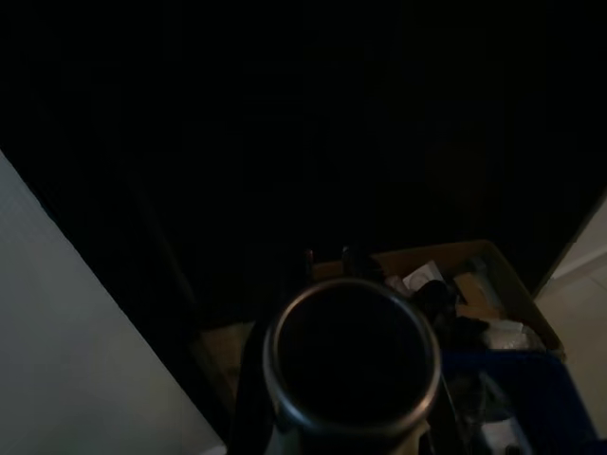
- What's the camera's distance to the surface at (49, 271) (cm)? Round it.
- About 31 centimeters.
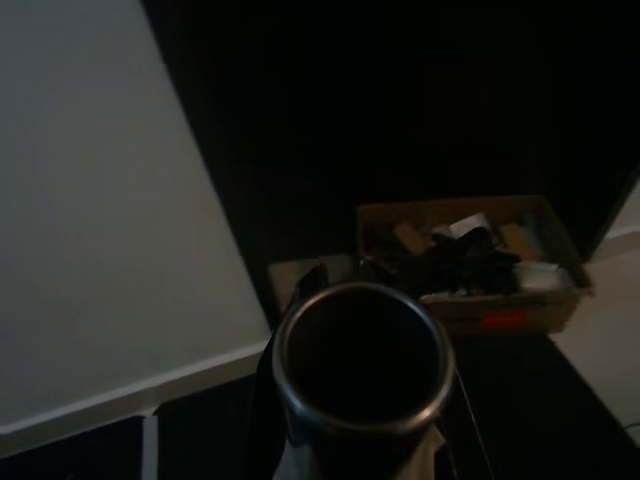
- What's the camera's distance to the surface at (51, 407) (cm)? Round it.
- About 81 centimeters.
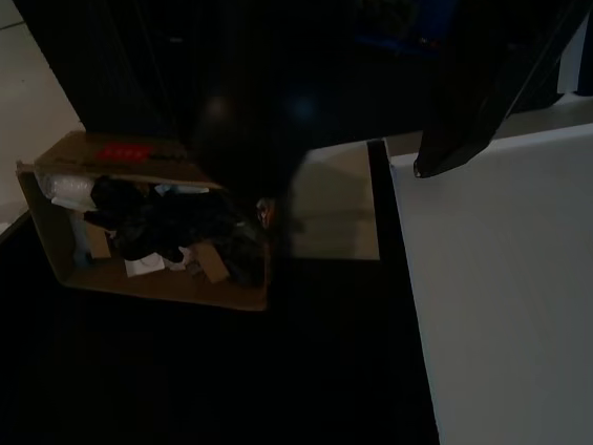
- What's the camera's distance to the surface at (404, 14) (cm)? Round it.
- About 62 centimeters.
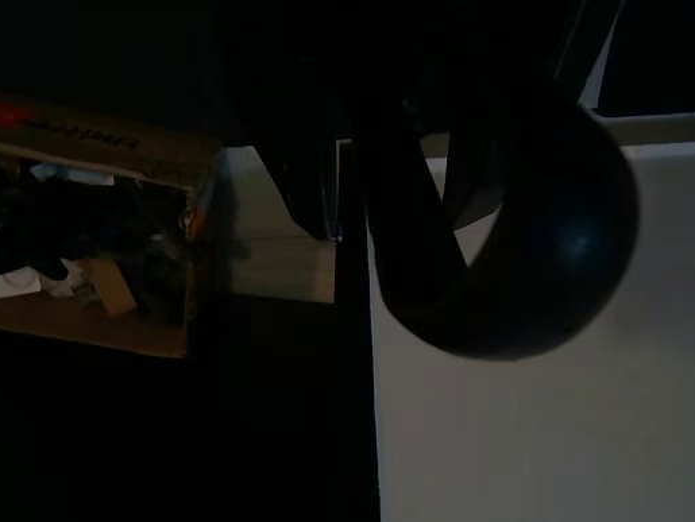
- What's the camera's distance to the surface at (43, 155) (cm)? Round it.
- About 61 centimeters.
